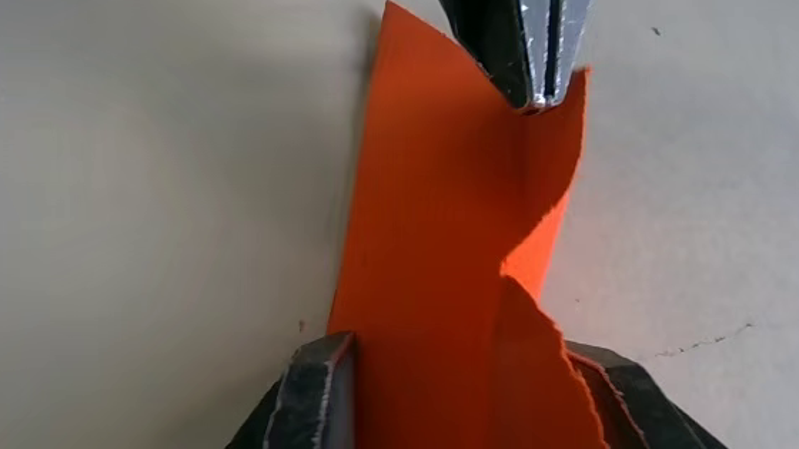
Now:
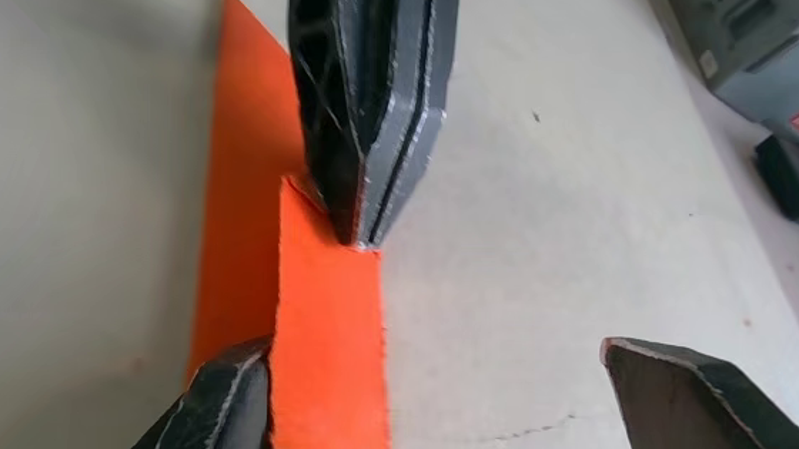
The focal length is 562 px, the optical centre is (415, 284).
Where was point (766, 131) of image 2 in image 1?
out of view
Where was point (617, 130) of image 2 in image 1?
[763, 18]
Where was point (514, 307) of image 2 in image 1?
[659, 224]
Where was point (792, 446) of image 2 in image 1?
on the gripper
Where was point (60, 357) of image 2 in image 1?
[240, 322]
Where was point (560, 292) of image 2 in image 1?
[713, 201]
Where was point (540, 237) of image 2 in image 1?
[680, 149]
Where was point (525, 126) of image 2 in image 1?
[645, 42]
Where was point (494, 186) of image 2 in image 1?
[618, 109]
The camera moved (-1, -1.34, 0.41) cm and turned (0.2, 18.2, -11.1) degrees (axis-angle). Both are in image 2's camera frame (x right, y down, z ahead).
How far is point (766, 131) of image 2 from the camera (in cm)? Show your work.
In image 1: out of view, so can't triangulate
Depth by eye ≈ 37.2 cm
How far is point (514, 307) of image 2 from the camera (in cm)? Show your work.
In image 1: (659, 224)
Lens distortion: small
Without the rotation = (659, 224) rotated by (-0.2, -18.2, 11.1) degrees = (474, 259)
Shift in y = 259 − 307 = -48 px
Pixels from centre = 259 − 284 = -25 px
Depth = (focal length × move down − pixels from centre × move ahead) / shift = (562 × (-1.34) − (-25) × 0.41) / (-48) = (-753.08 − (-10.25)) / (-48) = -742.83 / (-48) = 15.5 cm
